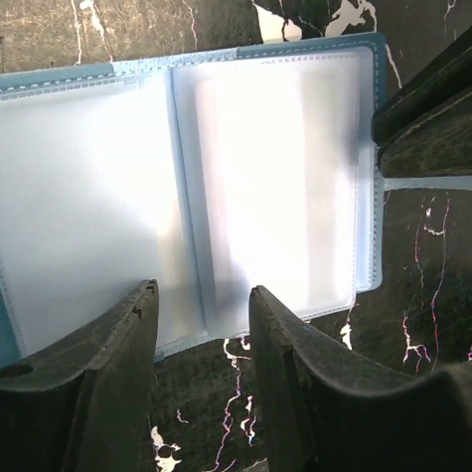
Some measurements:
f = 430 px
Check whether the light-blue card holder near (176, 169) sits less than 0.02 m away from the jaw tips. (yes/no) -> No
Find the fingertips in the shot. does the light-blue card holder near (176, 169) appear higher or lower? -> Higher
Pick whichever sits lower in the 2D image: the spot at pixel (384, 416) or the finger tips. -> The spot at pixel (384, 416)
